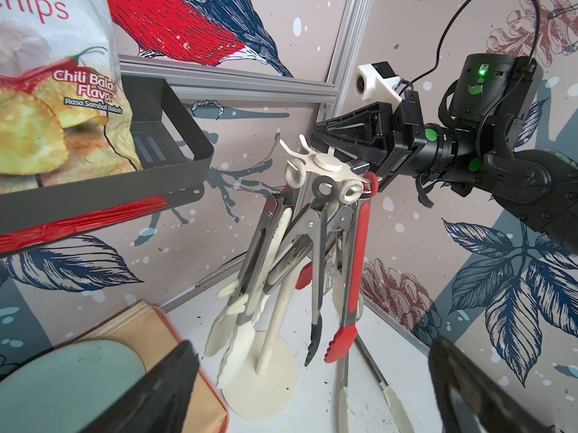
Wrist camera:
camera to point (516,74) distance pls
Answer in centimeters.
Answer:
21.6 cm
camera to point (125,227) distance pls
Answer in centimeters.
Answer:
44.3 cm
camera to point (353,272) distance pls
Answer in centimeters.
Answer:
23.7 cm
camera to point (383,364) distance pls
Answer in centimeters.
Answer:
51.4 cm
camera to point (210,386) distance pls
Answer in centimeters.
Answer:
41.7 cm
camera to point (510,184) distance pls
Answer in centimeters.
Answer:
21.9 cm
